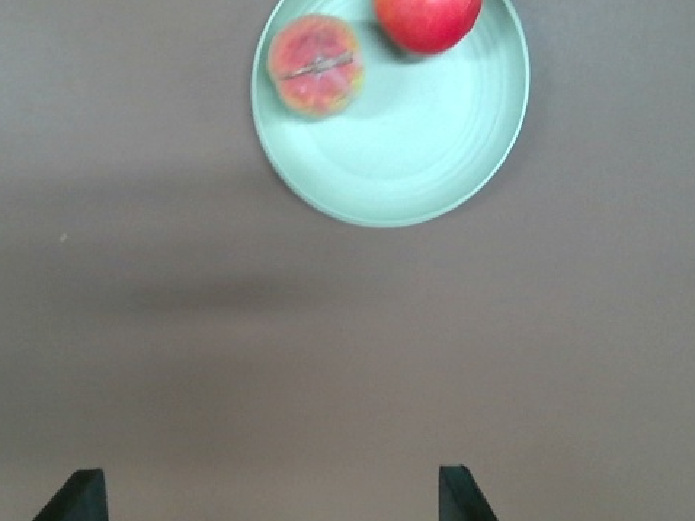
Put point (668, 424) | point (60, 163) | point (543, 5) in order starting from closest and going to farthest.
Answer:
point (543, 5) → point (60, 163) → point (668, 424)

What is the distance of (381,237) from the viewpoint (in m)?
0.526

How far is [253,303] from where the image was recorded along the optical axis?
1.799 ft

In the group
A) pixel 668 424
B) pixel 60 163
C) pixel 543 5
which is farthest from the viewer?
pixel 668 424

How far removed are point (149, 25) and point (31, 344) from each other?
13.66 inches

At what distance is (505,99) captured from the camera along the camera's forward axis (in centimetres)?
47.9

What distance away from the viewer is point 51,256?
54.3 centimetres

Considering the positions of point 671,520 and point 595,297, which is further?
point 671,520

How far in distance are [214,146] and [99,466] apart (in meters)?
0.385

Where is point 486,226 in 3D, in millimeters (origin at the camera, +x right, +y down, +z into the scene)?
(125, -31, 519)

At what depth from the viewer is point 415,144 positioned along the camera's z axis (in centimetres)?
49.7

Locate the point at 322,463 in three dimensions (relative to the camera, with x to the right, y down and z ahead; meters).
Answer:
(-0.028, 0.217, 0.596)

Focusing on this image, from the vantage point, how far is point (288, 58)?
0.427 meters

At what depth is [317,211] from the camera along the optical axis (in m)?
0.521

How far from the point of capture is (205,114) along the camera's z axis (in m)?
0.500

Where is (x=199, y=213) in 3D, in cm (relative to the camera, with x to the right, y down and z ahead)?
(-14.0, -4.5, 52.5)

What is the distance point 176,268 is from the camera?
54.2 centimetres

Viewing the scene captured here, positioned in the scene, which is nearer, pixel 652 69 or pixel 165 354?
pixel 652 69

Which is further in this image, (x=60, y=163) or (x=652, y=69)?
(x=60, y=163)

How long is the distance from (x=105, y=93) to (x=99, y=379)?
292 mm

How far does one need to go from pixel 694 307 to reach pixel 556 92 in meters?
0.237

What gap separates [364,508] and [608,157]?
0.428 meters

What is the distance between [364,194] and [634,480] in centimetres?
40.5
